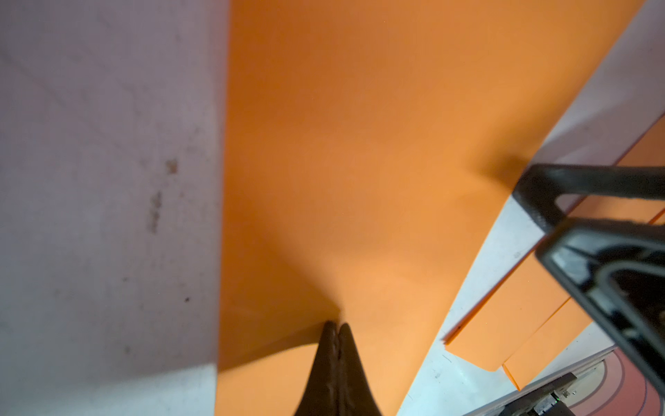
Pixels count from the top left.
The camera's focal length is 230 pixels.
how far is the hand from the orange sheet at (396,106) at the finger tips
approx. 84 millimetres
